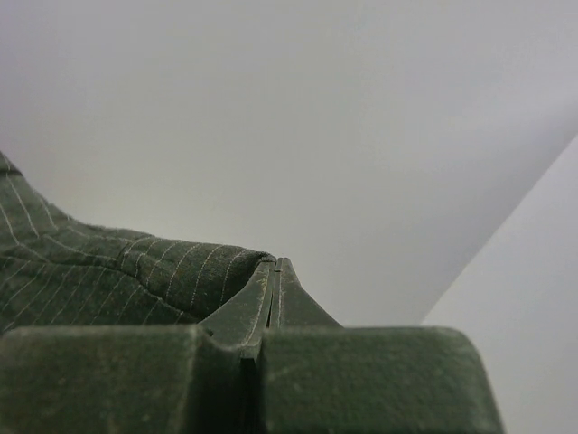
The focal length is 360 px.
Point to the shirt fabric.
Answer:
(90, 271)

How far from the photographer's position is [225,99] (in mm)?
733

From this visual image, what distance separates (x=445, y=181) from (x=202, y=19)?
573 millimetres

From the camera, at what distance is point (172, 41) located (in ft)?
2.334

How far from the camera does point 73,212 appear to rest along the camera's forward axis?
900 millimetres

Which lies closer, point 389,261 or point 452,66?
point 452,66

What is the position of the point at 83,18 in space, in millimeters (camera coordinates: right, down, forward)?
(-433, -417, 730)

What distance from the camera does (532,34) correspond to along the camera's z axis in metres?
0.588

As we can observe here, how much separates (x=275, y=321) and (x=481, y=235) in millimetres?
750

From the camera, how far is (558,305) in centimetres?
63.2

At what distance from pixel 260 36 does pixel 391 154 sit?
34.1 cm

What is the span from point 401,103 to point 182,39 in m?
0.452

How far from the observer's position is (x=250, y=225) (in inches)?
32.11

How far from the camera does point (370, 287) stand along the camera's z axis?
80.8 centimetres

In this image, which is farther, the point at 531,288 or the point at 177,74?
the point at 177,74

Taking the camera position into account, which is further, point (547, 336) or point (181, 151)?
point (181, 151)

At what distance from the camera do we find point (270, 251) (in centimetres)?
82.7

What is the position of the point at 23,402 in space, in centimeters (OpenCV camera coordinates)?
(-2.3, 1.6, 3.0)
